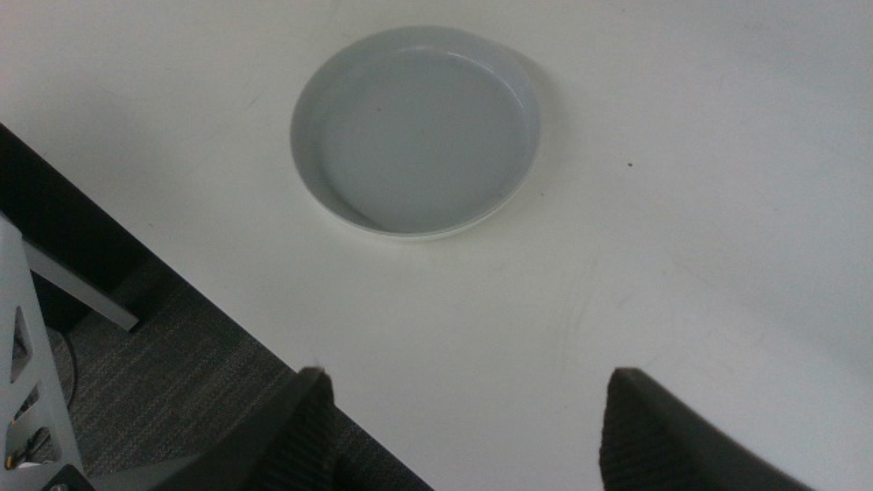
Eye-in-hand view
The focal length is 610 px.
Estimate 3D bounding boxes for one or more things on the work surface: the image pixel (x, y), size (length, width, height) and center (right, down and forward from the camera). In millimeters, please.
1. gray round plate: [405, 131], [177, 171, 23], [-14, -88, 460] mm

